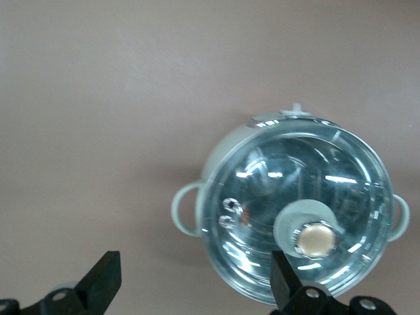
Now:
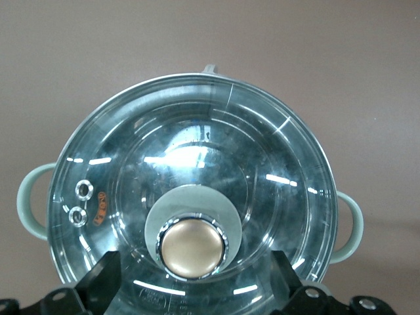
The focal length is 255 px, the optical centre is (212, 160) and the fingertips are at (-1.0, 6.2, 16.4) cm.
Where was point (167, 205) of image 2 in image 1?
[292, 214]
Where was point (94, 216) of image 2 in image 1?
[239, 221]
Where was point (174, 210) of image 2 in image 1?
[297, 217]
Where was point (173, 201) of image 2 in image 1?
[295, 211]
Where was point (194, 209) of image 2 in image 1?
[311, 216]
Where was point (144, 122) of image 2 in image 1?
[260, 153]
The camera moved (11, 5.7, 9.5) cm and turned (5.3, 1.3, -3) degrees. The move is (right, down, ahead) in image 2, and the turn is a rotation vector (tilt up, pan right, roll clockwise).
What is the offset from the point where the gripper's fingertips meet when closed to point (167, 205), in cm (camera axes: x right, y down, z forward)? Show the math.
Match in image 1: (292, 214)
Lens distortion: small
Corrected for the turn = (292, 214) rotated by (-5.3, -1.3, 3) degrees = (284, 243)
Parallax in x = 284 - 167 = 117 px
Pixels from centre = 284 - 212 = 72 px
Depth = (focal length * move right - pixels from centre * move ahead) / parallax = (255 * 11 - 72 * 9.5) / 117 = (2805 - 684) / 117 = 2121 / 117 = 18.1 cm
Right of the camera = (x - centre x) * depth / focal length = (167 - 212) * 18.1 / 255 = -3.2 cm
Down from the camera = (y - centre y) * depth / focal length = (205 - 160) * 18.1 / 255 = 3.2 cm
From the fingertips = (right, down, depth) - fingertips = (-3.2, 3.2, 18.1) - (-1.0, 6.2, 16.4) = (-2.2, -3.0, 1.7) cm
Between the fingers? no
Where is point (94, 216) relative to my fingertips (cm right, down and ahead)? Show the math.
Match in image 1: (239, 221)
Lens distortion: small
Corrected for the turn = (239, 221) rotated by (-5.3, -1.3, 3) degrees = (230, 248)
Parallax in x = 230 - 94 = 136 px
Pixels from centre = 230 - 212 = 18 px
Depth = (focal length * move right - pixels from centre * move ahead) / parallax = (255 * 11 - 18 * 9.5) / 136 = (2805 - 171) / 136 = 2634 / 136 = 19.4 cm
Right of the camera = (x - centre x) * depth / focal length = (94 - 212) * 19.4 / 255 = -9.0 cm
Down from the camera = (y - centre y) * depth / focal length = (216 - 160) * 19.4 / 255 = 4.3 cm
From the fingertips = (right, down, depth) - fingertips = (-9.0, 4.3, 19.4) - (-1.0, 6.2, 16.4) = (-8.0, -1.9, 3.0) cm
Between the fingers? no
